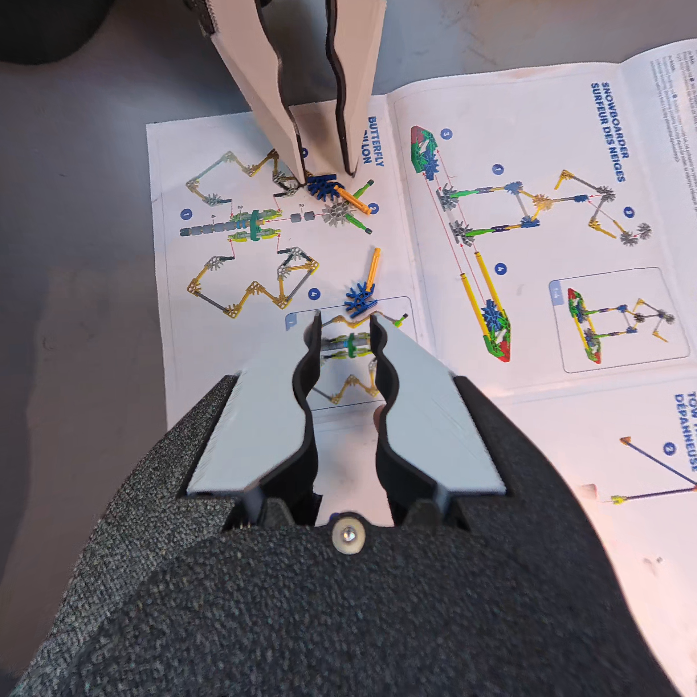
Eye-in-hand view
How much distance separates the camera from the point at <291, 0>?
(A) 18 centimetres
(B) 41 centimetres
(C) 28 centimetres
A
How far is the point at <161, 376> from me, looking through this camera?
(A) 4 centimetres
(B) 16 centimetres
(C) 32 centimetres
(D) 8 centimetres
B
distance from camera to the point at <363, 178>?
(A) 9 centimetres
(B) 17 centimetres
B
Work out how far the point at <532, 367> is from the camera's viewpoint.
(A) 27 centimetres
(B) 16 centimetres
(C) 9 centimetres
B
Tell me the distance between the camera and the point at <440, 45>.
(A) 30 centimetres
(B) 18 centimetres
B
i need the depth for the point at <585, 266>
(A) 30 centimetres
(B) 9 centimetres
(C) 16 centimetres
C
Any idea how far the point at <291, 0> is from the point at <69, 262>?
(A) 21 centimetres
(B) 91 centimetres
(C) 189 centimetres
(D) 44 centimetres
A
